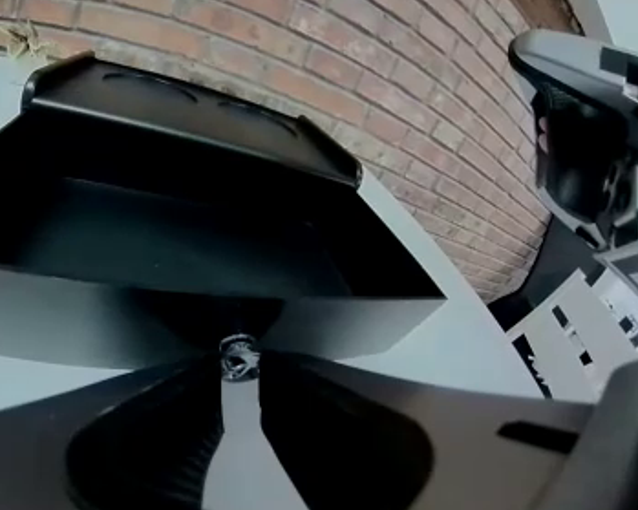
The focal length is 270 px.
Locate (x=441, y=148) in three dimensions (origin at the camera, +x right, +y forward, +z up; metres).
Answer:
(0.322, 0.677, 0.256)

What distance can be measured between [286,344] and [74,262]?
0.416ft

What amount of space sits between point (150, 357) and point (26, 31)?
1.379 ft

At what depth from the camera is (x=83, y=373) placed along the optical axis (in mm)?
101

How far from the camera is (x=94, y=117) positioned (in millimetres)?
104

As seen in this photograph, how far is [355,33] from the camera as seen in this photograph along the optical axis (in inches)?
16.86

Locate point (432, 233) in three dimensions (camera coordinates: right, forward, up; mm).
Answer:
(360, 890, 63)

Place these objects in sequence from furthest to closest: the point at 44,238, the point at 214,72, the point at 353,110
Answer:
the point at 353,110
the point at 214,72
the point at 44,238

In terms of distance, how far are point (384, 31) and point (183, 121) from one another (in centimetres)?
50.5

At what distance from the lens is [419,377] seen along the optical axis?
20.3cm

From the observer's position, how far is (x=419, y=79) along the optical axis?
20.98 inches

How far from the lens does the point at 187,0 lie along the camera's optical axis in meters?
0.293

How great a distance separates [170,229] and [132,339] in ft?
0.312

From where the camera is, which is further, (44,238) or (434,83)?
(434,83)

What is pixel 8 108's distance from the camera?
143mm

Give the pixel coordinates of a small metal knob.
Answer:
(236, 359)

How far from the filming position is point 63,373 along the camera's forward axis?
0.295 ft

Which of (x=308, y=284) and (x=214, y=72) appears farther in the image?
(x=214, y=72)
